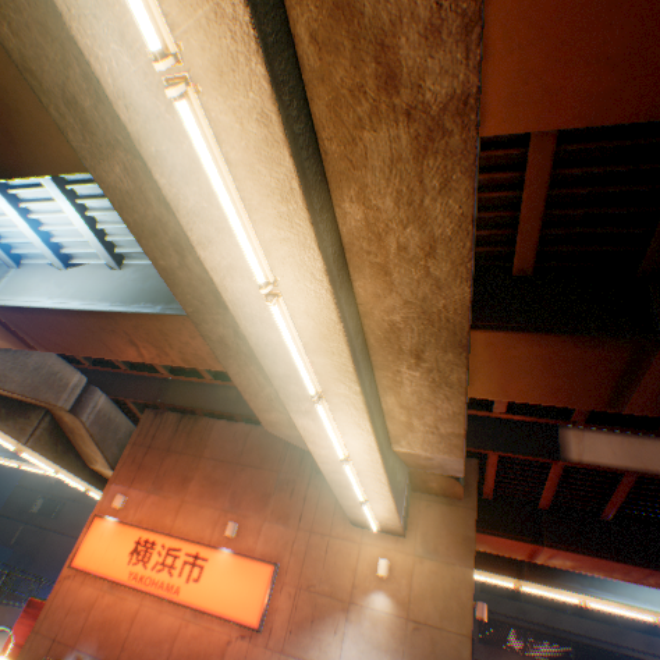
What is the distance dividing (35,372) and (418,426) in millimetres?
13444

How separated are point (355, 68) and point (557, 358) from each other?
567 cm

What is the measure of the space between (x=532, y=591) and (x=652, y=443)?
409 inches

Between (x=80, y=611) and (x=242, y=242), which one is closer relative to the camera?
(x=242, y=242)

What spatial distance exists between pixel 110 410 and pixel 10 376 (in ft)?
15.9

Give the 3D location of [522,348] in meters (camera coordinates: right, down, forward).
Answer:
(3.04, 0.28, 7.37)

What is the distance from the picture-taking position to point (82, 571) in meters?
13.8

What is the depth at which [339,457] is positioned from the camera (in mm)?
9085

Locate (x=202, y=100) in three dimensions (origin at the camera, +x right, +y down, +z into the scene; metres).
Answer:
(-1.03, -1.84, 3.46)

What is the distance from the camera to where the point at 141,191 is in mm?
5250

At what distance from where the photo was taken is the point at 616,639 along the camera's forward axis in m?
30.2

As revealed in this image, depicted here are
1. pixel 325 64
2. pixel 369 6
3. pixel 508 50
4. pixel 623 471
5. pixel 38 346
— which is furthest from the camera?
pixel 623 471

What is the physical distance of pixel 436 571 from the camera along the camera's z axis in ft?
39.8

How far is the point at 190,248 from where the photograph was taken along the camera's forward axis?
590 centimetres

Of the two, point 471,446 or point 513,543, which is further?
point 513,543

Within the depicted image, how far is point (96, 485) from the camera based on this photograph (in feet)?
64.4

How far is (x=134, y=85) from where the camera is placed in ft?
11.4

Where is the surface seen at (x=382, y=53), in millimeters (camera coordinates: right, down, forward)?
(401, -2191, 3507)

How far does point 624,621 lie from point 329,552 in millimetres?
29816

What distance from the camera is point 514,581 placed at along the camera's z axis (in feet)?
65.2

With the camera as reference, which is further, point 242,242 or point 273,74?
point 242,242

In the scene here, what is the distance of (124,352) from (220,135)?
880cm

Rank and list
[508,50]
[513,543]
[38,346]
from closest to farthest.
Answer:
[508,50] < [38,346] < [513,543]
